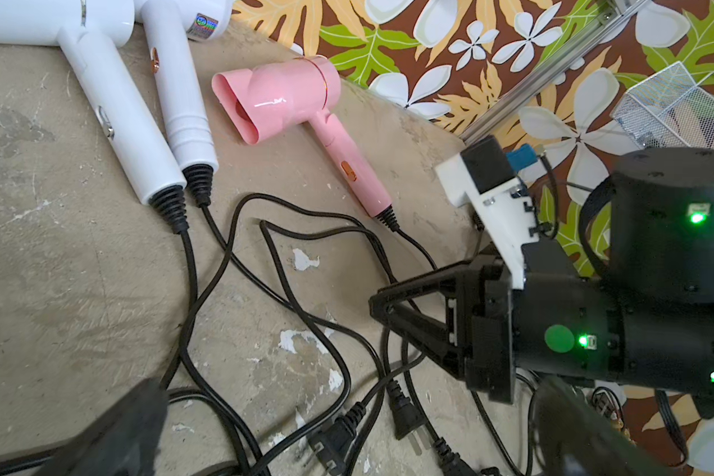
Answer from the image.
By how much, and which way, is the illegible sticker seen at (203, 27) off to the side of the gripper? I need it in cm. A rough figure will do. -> Around 16cm to the left.
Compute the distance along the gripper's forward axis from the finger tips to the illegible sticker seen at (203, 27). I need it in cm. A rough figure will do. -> About 35cm.
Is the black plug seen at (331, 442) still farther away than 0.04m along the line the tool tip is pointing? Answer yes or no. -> Yes.
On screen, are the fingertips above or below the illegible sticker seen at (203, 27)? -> In the photo, the fingertips are below the illegible sticker seen at (203, 27).
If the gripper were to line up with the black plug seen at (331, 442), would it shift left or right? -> From what I can see, left.
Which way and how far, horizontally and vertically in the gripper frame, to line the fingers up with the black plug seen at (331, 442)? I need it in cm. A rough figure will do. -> It's 2cm to the left and 17cm down in the gripper's frame.
